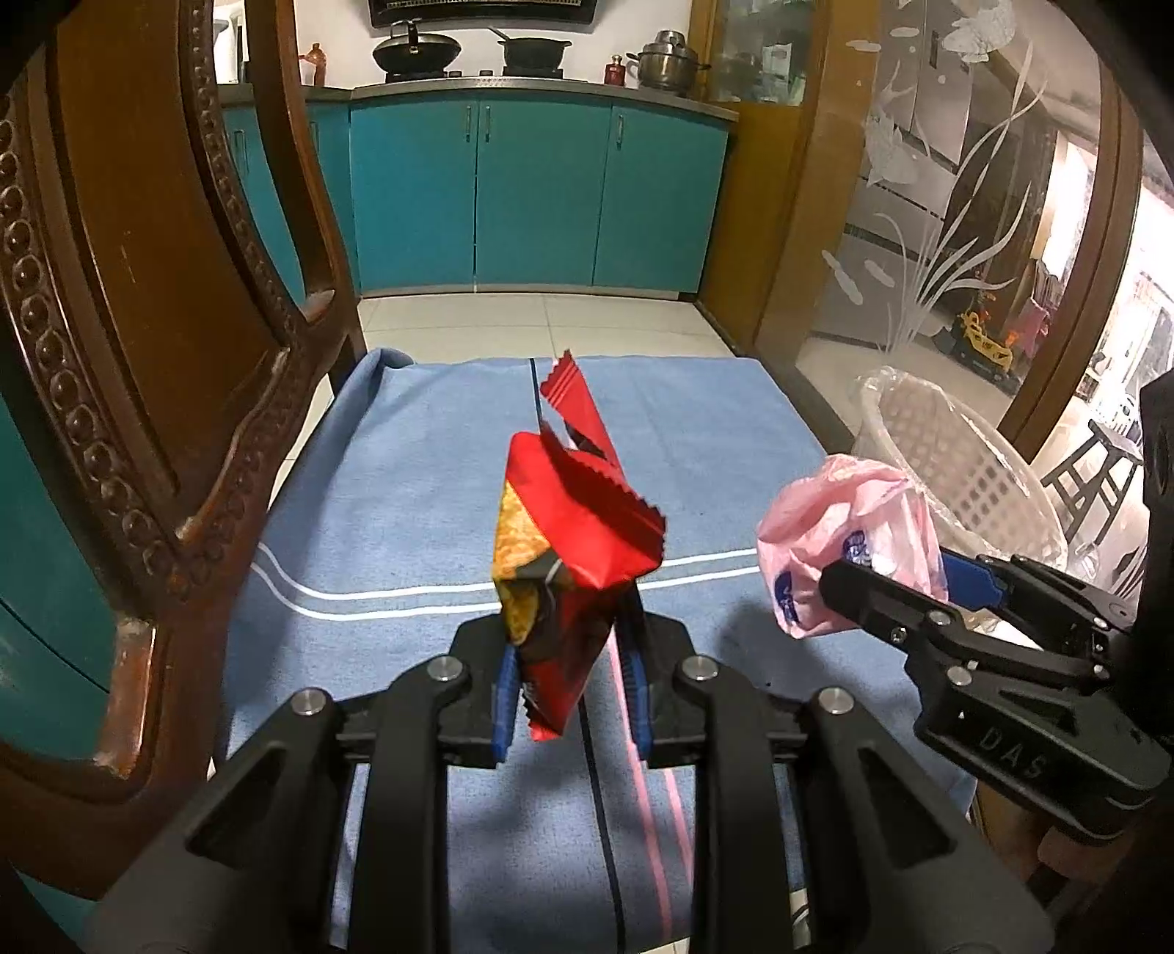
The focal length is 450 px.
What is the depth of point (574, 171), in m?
1.217
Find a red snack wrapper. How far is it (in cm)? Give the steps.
Position in the image: (577, 538)
Edge pixels: (495, 536), (661, 561)
Apparent size = √((661 - 495)² + (561 - 536)²) = 168 px
True size ≈ 3.3 cm
Distance from the camera = focal length · true size / apparent size = 450 · 3.3 / 168 = 8.8 cm
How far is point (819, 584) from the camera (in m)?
0.133
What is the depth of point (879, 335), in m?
0.769
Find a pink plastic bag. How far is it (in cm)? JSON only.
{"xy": [862, 511], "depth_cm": 12.9}
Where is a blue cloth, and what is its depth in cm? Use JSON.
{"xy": [385, 505], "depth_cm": 27.1}
